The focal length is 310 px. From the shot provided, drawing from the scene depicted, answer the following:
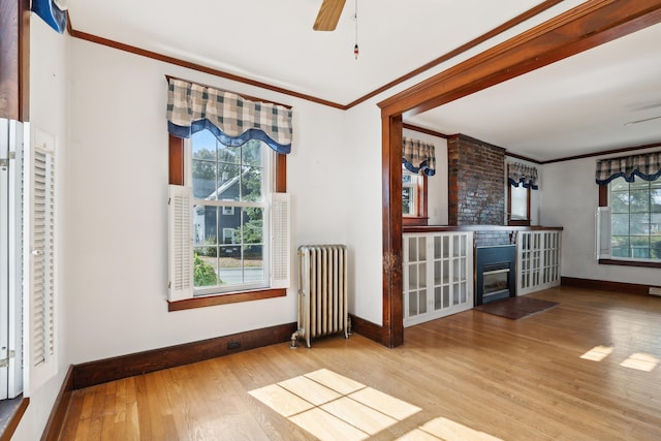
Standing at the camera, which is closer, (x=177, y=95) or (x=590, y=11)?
(x=590, y=11)

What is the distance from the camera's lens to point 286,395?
2.24 metres

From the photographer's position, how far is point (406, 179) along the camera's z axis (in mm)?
4547

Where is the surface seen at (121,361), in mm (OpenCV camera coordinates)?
(-1642, 1111, 2420)

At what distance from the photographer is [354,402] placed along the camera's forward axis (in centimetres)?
215

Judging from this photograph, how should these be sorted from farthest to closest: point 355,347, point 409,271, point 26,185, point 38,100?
1. point 409,271
2. point 355,347
3. point 38,100
4. point 26,185

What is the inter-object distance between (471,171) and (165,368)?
4.80m

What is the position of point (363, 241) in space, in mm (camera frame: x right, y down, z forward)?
(365, 232, 3461)

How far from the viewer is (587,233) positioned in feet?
20.1

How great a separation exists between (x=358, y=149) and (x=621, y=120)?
11.9ft

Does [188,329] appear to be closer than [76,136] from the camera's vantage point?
No

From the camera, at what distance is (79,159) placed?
7.54 ft

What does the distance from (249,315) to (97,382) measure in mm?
1228

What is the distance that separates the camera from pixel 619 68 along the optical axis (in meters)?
2.76

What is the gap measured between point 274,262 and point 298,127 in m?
1.47

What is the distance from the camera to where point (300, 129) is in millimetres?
3352

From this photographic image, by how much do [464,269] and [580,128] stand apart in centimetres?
265

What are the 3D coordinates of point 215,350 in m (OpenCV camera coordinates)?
(-1.06, 1.19, 2.83)

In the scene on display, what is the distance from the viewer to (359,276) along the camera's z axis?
350 cm

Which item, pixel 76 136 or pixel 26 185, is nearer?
pixel 26 185

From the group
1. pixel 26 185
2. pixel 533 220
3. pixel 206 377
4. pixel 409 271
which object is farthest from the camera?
pixel 533 220

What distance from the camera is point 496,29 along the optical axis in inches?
86.0

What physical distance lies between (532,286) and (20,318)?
21.8 feet
